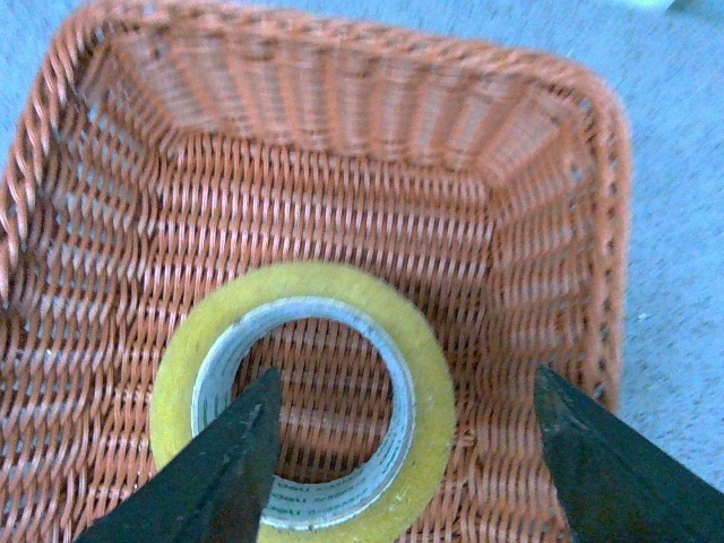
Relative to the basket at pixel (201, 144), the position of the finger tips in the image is lower.
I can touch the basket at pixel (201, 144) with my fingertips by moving 93 millimetres left, 12 millimetres up and 162 millimetres forward.
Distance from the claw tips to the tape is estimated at 81 millimetres.
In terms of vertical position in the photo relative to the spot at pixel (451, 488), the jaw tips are further up.
